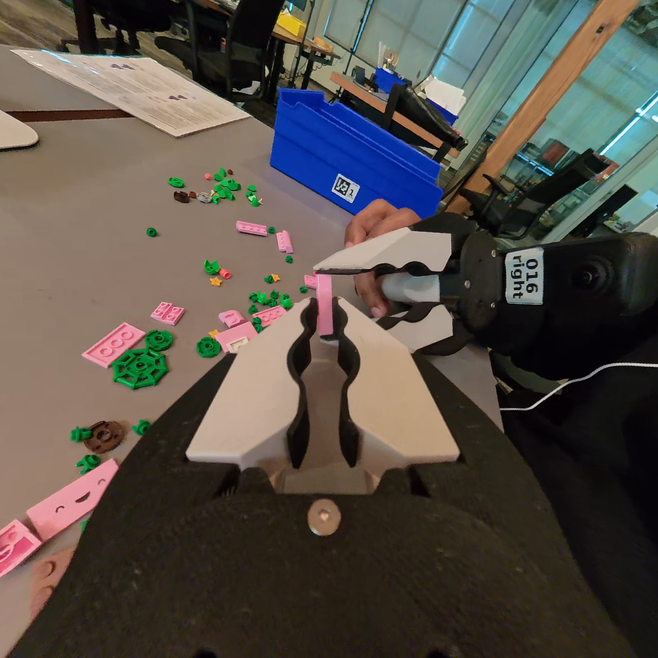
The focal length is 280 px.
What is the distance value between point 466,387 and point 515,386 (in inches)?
8.87

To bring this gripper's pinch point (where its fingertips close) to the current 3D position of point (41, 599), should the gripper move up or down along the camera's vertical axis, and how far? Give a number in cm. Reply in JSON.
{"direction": "down", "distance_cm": 11.5}

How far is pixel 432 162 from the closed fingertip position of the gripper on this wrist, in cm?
55.9

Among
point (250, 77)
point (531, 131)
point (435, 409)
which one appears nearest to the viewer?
point (435, 409)

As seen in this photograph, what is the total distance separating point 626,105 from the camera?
13.474 ft

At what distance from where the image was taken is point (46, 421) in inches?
5.57

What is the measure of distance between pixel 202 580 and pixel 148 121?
0.529 metres

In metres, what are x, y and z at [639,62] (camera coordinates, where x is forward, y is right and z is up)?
(3.894, 4.382, 3.764)

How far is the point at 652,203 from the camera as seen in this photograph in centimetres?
316.3

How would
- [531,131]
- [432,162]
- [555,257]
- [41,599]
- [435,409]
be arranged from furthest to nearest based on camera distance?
[531,131], [432,162], [555,257], [41,599], [435,409]

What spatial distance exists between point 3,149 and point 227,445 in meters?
0.373

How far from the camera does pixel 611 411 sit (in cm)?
23.8

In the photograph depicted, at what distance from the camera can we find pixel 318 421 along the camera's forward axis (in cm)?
20.5

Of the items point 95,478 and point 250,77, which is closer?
point 95,478

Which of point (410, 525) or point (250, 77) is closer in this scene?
point (410, 525)

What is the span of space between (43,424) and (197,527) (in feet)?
0.503

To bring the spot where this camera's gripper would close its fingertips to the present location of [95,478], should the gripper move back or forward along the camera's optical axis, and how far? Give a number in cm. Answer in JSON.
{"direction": "back", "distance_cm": 2.0}

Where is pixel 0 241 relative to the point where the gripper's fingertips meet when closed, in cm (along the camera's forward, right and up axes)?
(3.9, -22.9, 4.7)

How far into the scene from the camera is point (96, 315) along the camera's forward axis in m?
0.186

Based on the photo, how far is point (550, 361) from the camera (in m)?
0.352

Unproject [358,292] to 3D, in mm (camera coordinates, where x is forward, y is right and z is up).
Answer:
(239, 26, 32)

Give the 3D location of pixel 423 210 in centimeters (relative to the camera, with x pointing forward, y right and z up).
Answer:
(43.7, 14.9, 18.7)

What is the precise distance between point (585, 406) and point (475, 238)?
0.201 metres

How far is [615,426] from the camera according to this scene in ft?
0.758

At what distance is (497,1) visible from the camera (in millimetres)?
4617

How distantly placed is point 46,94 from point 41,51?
5.60 inches

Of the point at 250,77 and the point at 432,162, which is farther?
the point at 250,77
